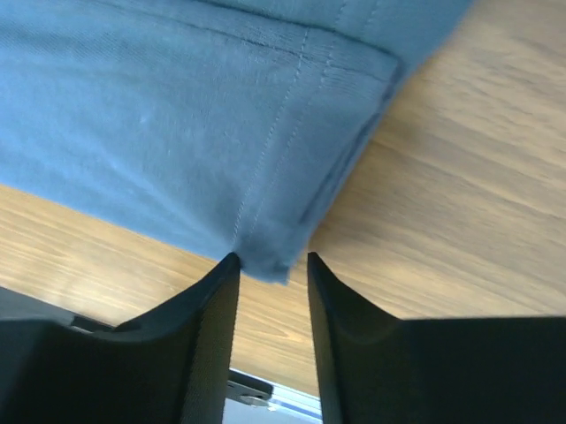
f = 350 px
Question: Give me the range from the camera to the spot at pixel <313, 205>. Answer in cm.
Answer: Maybe 12.9cm.

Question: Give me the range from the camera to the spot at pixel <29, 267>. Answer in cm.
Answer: Maybe 24.6cm.

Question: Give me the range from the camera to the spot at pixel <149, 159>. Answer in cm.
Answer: Maybe 13.2cm.

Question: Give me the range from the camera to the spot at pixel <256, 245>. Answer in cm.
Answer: Maybe 15.1cm.

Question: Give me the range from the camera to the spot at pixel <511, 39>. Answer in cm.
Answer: Maybe 7.8cm.

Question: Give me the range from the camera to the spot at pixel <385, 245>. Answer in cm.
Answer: Maybe 14.2cm.

